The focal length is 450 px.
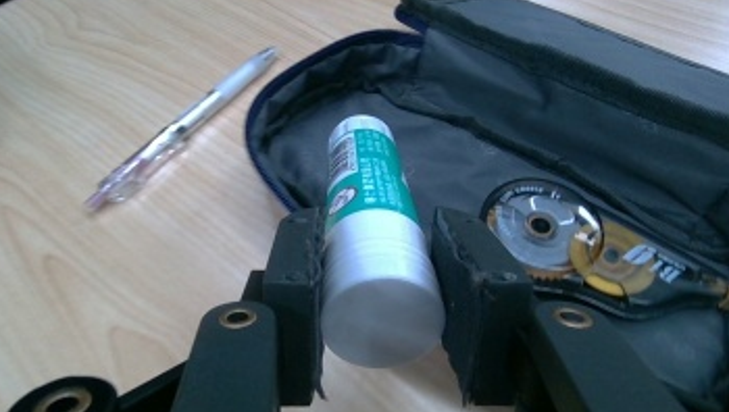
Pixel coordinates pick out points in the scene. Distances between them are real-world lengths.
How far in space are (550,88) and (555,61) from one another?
12mm

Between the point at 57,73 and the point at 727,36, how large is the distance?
16.82 inches

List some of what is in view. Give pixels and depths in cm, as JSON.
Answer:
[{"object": "case", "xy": [569, 105], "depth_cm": 20.7}, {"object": "gold wheel", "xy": [594, 250], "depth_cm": 17.7}]

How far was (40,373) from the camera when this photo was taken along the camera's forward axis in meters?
0.18

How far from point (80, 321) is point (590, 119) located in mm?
240

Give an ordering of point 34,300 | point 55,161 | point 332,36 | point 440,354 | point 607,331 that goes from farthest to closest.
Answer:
point 332,36, point 55,161, point 34,300, point 440,354, point 607,331

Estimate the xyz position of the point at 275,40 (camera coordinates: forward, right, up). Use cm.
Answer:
(30.6, -6.0, 11.2)

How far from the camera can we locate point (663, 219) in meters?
0.20

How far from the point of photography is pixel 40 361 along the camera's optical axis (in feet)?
0.59

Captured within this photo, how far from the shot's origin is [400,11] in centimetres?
25.4

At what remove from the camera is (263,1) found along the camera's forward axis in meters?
0.34

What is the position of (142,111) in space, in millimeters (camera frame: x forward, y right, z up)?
(270, -136, 58)

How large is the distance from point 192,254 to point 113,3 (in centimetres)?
25.9

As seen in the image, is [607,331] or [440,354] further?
[440,354]

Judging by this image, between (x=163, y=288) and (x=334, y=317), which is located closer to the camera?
(x=334, y=317)

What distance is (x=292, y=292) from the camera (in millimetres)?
70

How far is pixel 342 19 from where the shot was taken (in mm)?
316

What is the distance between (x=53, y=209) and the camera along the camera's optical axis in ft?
0.75
